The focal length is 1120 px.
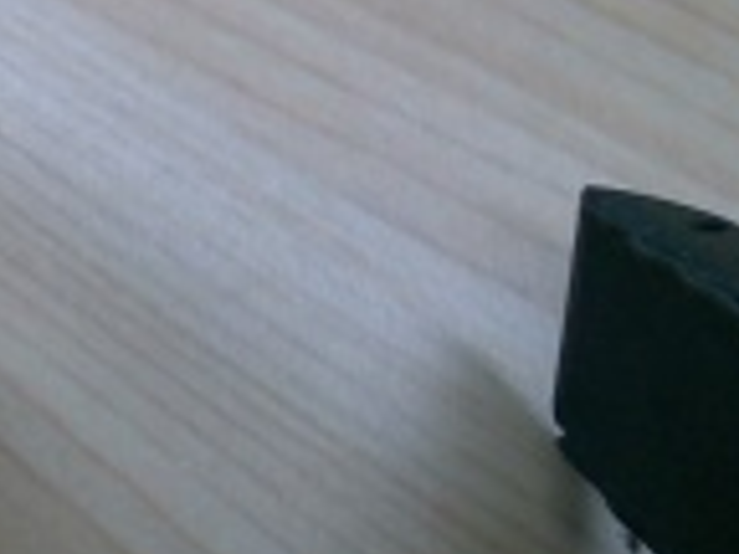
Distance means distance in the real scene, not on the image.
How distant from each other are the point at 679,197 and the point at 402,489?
1.81 inches

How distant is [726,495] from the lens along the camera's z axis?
0.080 meters

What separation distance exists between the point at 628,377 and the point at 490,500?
2.7cm

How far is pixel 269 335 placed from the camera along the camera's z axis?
0.111 metres

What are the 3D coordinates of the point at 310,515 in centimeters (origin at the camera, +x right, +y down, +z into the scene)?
(-0.6, 2.2, 10.6)

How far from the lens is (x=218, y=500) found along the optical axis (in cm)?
10.4

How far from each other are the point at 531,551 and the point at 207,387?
32 millimetres

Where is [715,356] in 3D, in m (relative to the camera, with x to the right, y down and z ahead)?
(0.021, 0.005, 0.079)

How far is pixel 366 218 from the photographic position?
12.0 cm

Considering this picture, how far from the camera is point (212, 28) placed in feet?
0.410

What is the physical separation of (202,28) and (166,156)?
0.058 feet

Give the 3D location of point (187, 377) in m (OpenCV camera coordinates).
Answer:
(-0.018, 0.010, 0.108)

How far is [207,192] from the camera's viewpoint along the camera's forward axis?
116 millimetres

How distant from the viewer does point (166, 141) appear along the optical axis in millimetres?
118

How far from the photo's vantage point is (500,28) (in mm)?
134

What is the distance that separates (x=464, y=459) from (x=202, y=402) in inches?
0.98

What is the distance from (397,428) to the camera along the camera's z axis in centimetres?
11.1

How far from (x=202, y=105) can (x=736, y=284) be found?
61 mm
